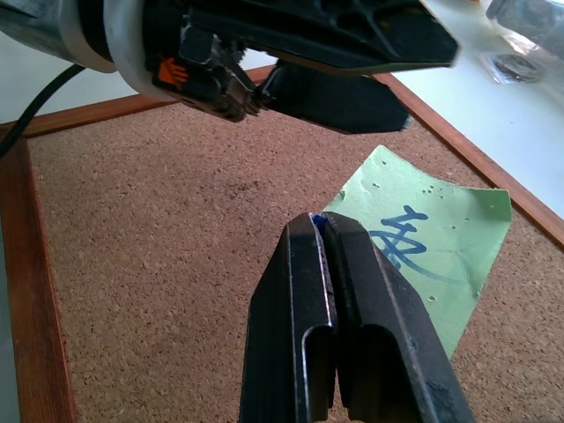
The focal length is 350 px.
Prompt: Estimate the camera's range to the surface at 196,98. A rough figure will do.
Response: It's about 11 cm away.

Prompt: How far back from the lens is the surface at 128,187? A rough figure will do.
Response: Looks like 20 cm.

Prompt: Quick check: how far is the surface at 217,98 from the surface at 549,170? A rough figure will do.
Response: Approximately 25 cm.

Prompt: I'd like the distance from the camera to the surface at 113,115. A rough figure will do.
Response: I'd say 23 cm.

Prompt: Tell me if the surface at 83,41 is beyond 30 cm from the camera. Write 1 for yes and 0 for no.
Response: 0

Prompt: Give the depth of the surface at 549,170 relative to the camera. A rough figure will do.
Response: That's 24 cm.

